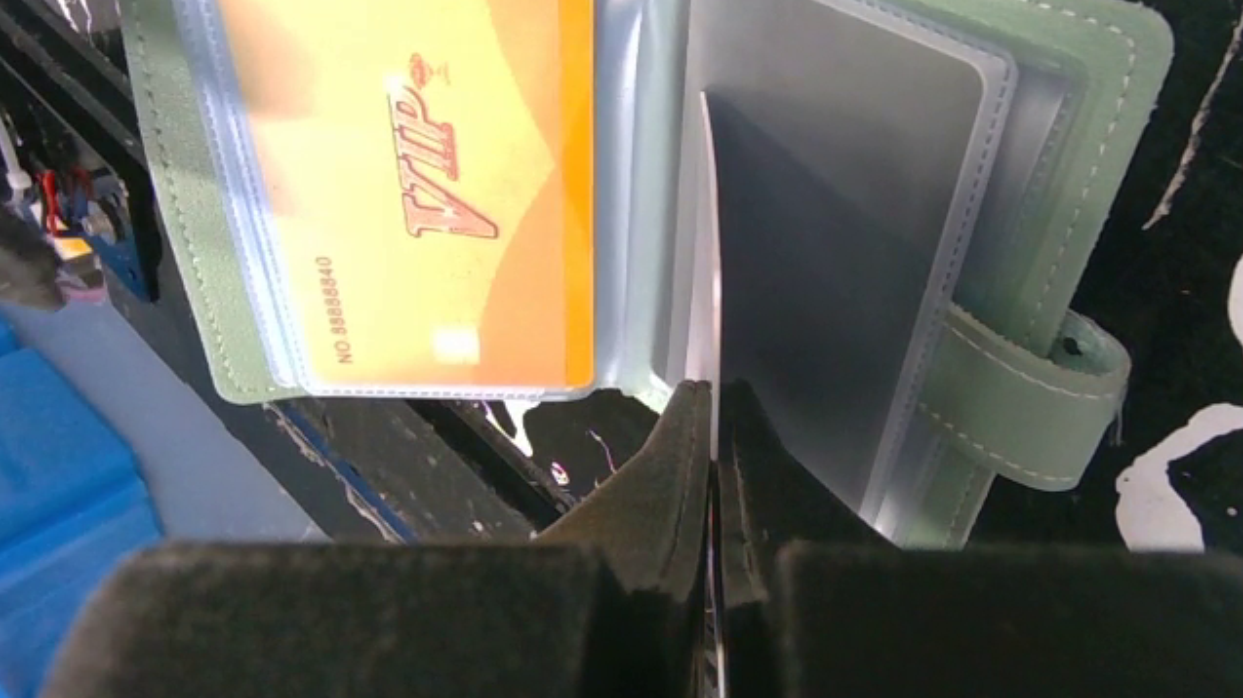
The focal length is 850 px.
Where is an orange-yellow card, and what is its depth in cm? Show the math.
Location: (406, 36)
Edges: (255, 159), (591, 157)
Span in pixels = √((591 − 255)² + (159 − 157)²) = 336 px
True span ≈ 5.4 cm
Distance = focal length × true span / span in pixels = 850 × 5.4 / 336 = 13.7 cm
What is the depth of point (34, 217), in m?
0.36
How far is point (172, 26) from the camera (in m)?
0.13
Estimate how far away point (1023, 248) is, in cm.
11.1
